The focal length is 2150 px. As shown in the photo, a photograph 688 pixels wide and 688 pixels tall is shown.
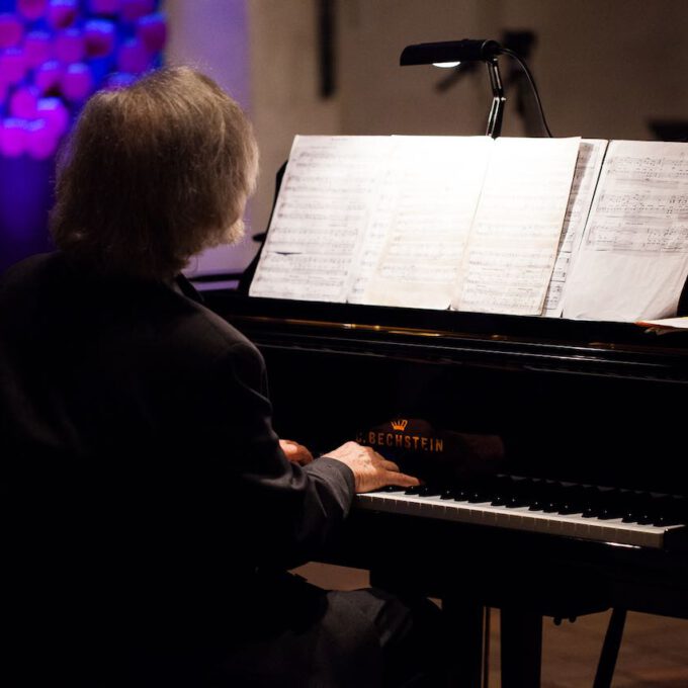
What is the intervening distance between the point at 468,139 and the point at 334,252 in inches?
15.4

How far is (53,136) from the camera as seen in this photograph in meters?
8.56

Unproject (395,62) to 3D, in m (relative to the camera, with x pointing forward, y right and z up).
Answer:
(7.15, 0.17, 0.94)

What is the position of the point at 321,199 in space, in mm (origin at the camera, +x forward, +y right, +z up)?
(4852, -51, 326)

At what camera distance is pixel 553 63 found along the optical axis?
21.6 ft

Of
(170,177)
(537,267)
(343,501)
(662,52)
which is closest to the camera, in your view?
(170,177)

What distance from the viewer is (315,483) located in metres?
3.27

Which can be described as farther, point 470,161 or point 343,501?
point 470,161

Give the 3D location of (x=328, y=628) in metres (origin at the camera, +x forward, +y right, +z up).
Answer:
(3.14, -0.02, -0.42)

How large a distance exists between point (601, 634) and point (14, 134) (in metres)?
3.10

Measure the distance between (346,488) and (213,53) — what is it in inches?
195

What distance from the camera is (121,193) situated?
2816mm

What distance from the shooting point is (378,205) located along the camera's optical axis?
15.5 ft

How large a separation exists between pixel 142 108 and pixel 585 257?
159 cm

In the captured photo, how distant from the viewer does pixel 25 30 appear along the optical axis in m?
8.51

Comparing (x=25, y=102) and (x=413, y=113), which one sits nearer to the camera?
(x=413, y=113)

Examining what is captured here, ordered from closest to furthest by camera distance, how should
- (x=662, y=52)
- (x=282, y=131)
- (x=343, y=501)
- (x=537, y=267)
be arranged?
(x=343, y=501) < (x=537, y=267) < (x=662, y=52) < (x=282, y=131)

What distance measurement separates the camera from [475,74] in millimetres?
6891

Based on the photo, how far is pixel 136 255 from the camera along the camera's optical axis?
2814 mm

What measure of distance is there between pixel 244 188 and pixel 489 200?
1538mm

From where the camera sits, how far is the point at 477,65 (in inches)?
270

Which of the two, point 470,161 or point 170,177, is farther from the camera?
point 470,161

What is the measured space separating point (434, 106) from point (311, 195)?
228 centimetres
